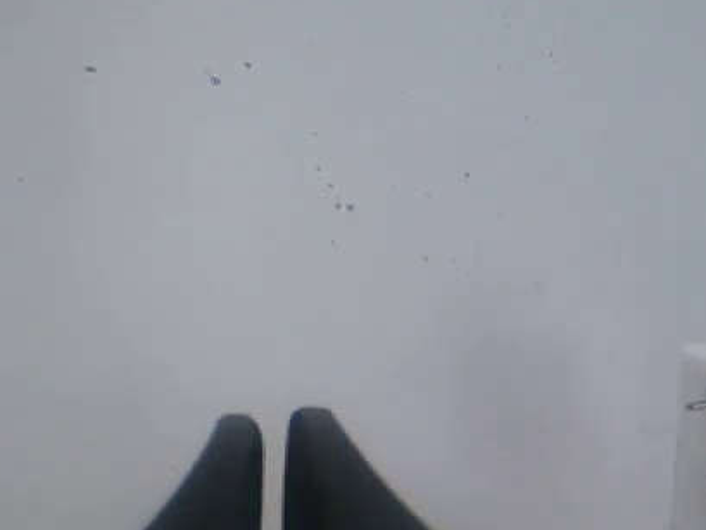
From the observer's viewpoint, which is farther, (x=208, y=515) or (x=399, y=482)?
(x=399, y=482)

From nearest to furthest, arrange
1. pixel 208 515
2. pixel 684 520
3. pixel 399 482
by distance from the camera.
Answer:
pixel 208 515, pixel 684 520, pixel 399 482

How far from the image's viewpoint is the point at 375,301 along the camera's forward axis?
669 mm

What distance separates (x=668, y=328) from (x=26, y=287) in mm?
503

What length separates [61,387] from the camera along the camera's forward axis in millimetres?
647

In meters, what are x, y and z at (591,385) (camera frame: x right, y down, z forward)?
(0.188, 0.097, 0.699)

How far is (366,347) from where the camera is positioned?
0.67 meters

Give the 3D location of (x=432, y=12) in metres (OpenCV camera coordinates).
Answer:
(0.058, -0.187, 0.648)

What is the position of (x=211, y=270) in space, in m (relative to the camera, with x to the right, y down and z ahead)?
(-0.110, 0.004, 0.651)

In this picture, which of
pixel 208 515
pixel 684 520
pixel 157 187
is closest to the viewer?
pixel 208 515

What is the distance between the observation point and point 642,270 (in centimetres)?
69.2

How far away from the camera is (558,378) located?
0.69 metres

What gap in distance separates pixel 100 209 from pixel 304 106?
0.17 m

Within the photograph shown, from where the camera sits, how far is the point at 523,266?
0.68m

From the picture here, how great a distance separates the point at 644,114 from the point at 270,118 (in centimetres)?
28.5

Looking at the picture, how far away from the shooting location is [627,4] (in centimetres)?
66.6

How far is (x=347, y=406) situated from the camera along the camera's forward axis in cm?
67.7

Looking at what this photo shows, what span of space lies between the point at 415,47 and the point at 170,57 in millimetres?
184

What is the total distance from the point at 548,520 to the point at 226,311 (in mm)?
313

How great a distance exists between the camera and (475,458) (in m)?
0.69

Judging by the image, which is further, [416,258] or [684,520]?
[416,258]

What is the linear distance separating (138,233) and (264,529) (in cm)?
26.0
